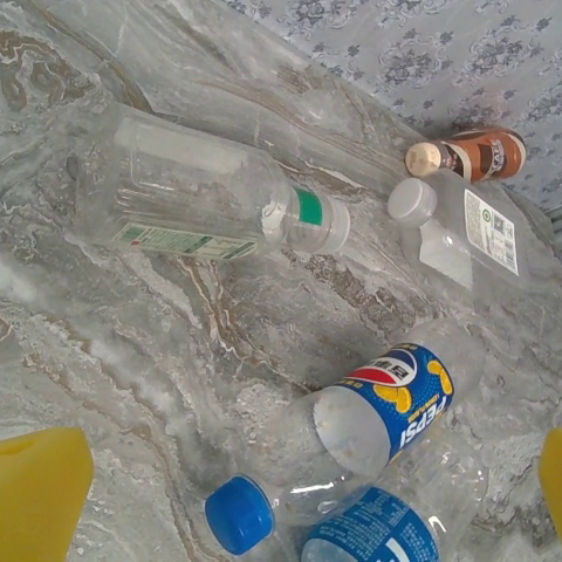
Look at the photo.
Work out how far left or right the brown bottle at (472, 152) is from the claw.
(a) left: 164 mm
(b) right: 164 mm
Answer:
(b)
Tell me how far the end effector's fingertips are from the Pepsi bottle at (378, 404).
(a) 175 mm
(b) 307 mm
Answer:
(a)
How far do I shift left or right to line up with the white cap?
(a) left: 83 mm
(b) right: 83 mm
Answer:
(b)
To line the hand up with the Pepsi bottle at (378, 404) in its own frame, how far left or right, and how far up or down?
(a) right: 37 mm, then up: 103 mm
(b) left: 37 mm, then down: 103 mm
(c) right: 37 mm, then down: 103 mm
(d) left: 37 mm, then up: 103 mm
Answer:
(c)
